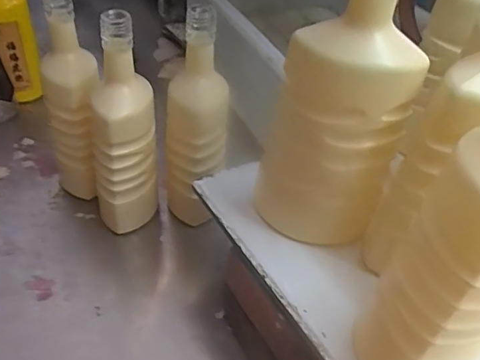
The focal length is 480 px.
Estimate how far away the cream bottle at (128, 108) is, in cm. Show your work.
Opposite edges: (116, 8), (125, 234)
Physical span ≈ 25.8 cm
Span in pixels = √((125 - 116)² + (234 - 8)²) = 226 px
Distance = focal length · physical span / span in pixels = 480 · 25.8 / 226 = 54.8 cm
